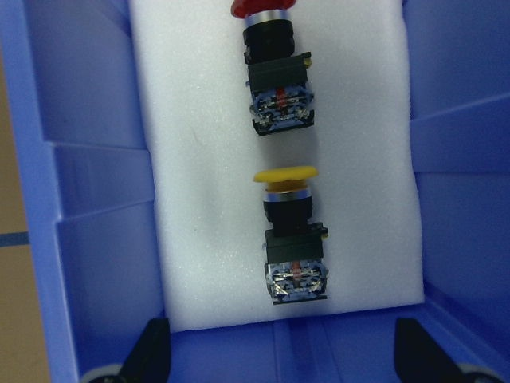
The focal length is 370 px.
### distance from fingertips to the blue bin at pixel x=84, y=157? I need it in m.
approximately 0.113 m

